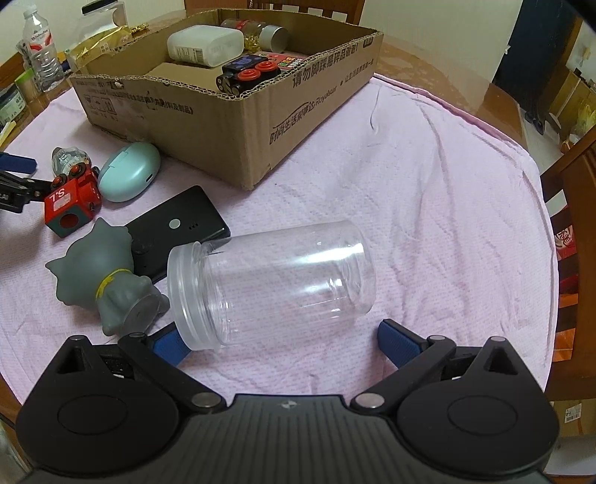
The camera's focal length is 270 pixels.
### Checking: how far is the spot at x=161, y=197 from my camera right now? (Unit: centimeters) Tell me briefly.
From the lens, the spot at x=161, y=197 is about 19.1 cm away.

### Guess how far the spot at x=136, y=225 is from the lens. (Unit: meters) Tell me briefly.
From the viewpoint of this photo, the spot at x=136, y=225 is 0.169 m away.

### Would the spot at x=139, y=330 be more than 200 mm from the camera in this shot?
No.

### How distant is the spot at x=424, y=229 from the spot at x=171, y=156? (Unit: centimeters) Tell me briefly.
The spot at x=424, y=229 lies at a distance from the spot at x=171, y=156 of about 20.2 cm.

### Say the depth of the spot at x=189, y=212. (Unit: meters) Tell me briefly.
The spot at x=189, y=212 sits 0.175 m from the camera.

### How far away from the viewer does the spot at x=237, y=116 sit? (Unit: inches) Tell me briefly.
The z-distance from the camera to the spot at x=237, y=116 is 5.2 in.

